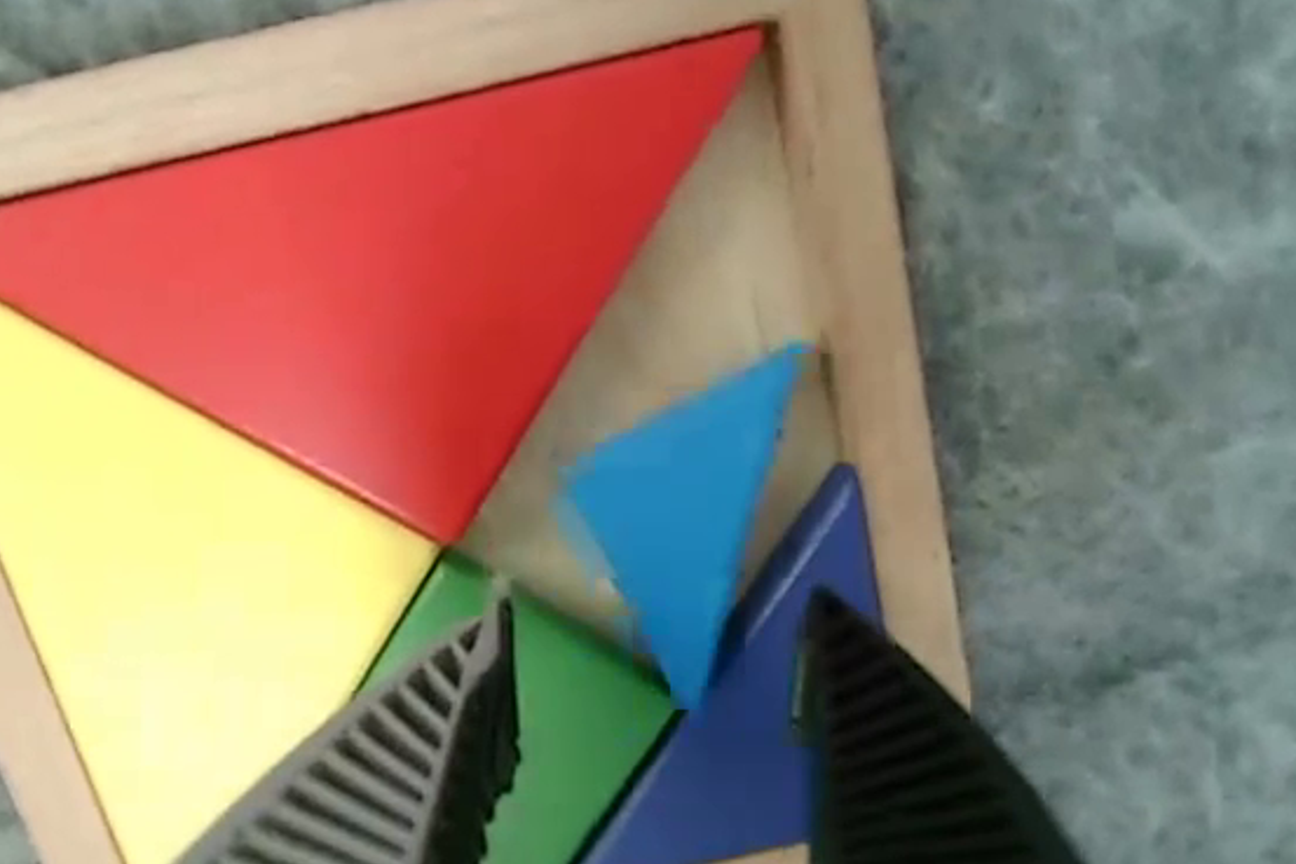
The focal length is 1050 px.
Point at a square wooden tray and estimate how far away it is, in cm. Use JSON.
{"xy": [884, 361], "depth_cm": 12.8}
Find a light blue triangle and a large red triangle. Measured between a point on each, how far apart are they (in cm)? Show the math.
Light blue triangle: pixel (680, 504), depth ≈ 12.8 cm
Large red triangle: pixel (376, 268), depth ≈ 12.0 cm
Difference across the image ≈ 4.4 cm
Depth difference = 12.8 - 12.0 = 0.8 cm
Total distance = √(difference across the image² + depth difference²) = √(4.4² + 0.8²) = 4.5 cm
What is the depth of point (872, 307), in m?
0.127
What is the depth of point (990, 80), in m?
0.129
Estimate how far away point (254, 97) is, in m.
0.115
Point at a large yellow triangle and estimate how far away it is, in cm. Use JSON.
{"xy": [144, 577], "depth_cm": 12.6}
